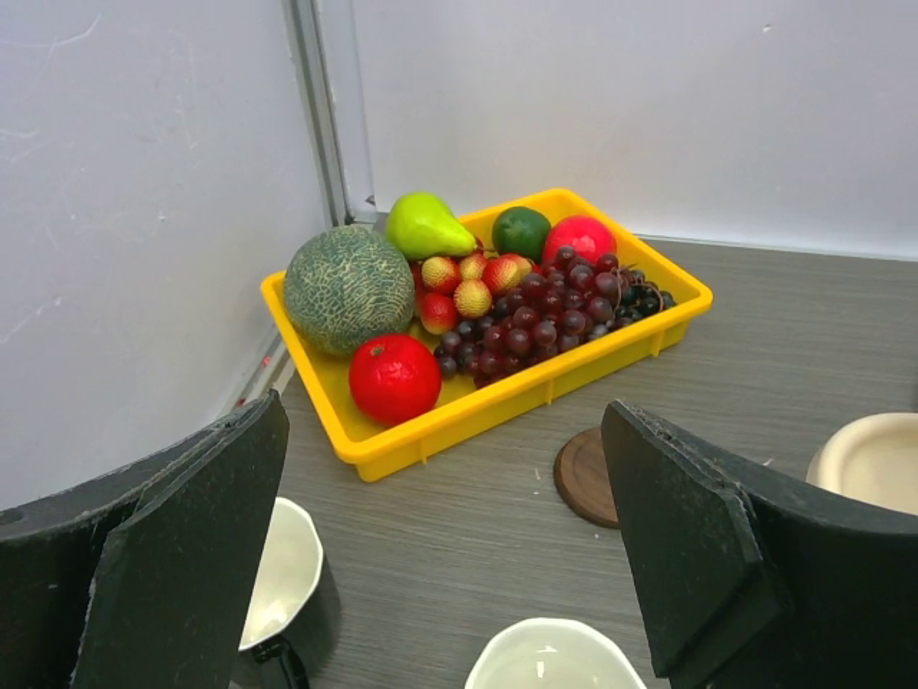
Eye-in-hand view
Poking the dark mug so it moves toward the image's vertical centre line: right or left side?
left
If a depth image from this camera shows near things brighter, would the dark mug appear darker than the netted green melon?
no
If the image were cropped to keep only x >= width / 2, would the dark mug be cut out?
yes
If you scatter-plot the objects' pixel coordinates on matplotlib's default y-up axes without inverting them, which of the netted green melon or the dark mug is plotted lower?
the netted green melon
